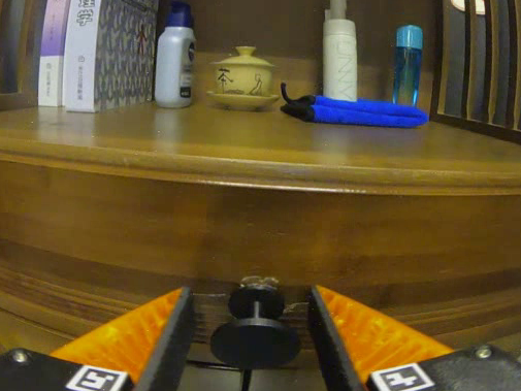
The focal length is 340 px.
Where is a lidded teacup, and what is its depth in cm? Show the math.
Pixel: (242, 76)
Edge pixels: (214, 75), (274, 80)
Apparent size = √((274 − 214)² + (80 − 75)²) = 60 px
True size ≈ 6.7 cm
Depth = focal length × true size ÷ apparent size = 340 × 6.7 ÷ 60 = 38.0 cm
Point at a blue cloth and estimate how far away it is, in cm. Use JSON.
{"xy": [358, 110], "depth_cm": 32.2}
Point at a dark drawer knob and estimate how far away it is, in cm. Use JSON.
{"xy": [255, 334], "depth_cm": 11.6}
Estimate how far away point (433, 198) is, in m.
0.148
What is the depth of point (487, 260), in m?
0.155
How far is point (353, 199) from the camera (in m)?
0.149
